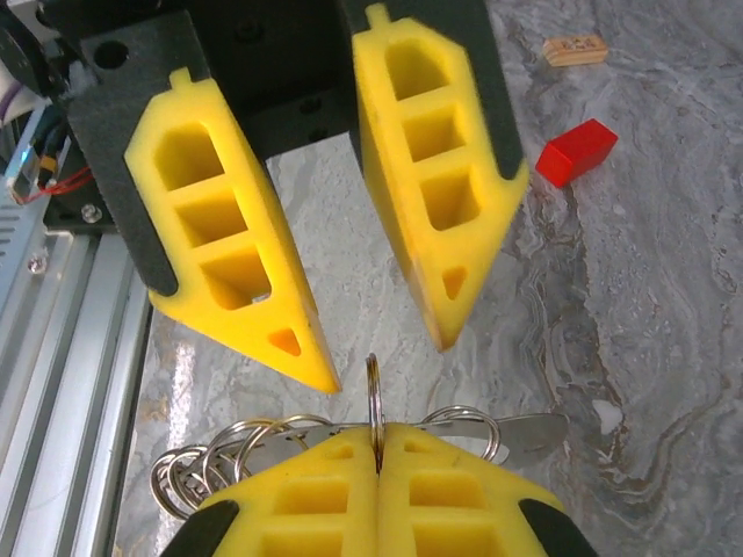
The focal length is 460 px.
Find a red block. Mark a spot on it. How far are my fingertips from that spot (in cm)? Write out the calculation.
Where the fingertips would meet: at (378, 450), depth ≈ 9.3 cm
Red block: at (582, 147), depth ≈ 37.0 cm
Forward = object depth - fingertip depth = 37.0 - 9.3 = 27.7 cm
Right of the fingertips ≈ 17.0 cm
Down from the fingertips ≈ -14.3 cm
Distance = √(forward² + right² + down²) = √(27.7² + 17.0² + (-14.3)²) = 35.5 cm
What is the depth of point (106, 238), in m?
0.334
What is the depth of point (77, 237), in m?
0.332
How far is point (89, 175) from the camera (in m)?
0.342
